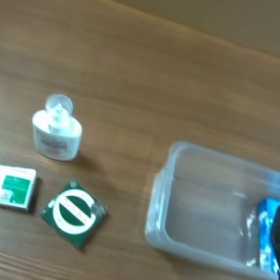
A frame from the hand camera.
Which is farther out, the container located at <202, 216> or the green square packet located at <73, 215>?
the container
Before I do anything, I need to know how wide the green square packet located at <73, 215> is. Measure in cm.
6.9 centimeters
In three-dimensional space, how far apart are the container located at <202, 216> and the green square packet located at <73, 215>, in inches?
7.8 inches
